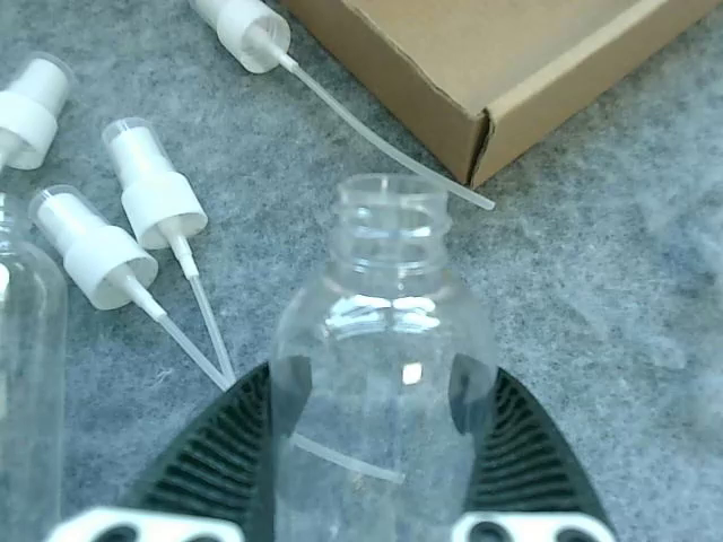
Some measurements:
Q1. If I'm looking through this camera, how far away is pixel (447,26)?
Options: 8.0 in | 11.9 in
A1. 8.0 in

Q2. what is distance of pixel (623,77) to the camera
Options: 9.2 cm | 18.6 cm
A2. 18.6 cm

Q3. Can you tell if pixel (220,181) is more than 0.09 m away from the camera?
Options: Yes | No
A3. Yes

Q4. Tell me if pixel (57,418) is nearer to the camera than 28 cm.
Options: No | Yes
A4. Yes

